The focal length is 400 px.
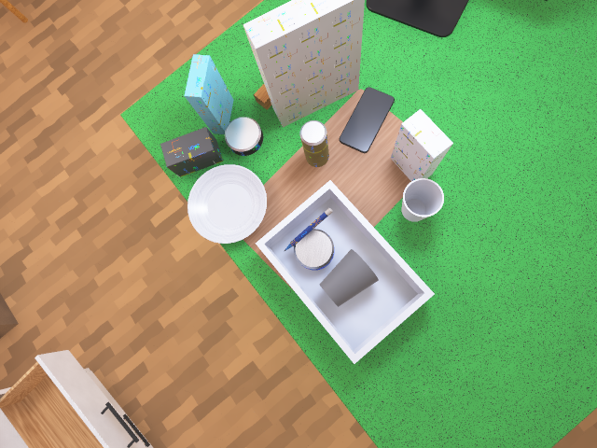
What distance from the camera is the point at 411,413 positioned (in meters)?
0.781

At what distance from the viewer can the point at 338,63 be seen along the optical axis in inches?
30.89

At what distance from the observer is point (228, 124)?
0.939 metres

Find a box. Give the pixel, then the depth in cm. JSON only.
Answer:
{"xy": [308, 54], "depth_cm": 71.7}

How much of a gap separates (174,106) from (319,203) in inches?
17.31

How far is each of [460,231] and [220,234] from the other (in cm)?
51.6

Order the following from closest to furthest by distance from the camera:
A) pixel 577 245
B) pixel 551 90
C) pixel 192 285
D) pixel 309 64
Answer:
pixel 309 64 < pixel 577 245 < pixel 551 90 < pixel 192 285

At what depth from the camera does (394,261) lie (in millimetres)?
787

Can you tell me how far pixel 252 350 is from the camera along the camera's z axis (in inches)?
61.10

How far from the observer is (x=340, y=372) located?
0.811 metres

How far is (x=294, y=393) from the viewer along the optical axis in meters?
1.504

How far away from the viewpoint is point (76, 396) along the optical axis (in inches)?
45.61

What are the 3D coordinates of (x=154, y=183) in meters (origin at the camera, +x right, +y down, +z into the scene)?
(-0.629, -0.177, 1.736)

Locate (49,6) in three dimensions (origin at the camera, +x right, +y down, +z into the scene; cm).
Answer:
(-124.3, -108.9, 198.8)

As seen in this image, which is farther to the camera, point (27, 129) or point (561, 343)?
point (27, 129)

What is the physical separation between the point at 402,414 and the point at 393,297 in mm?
228

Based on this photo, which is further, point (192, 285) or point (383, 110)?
point (192, 285)

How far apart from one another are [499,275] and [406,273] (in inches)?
8.14

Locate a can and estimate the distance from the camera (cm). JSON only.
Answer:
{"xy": [243, 135], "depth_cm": 89.8}
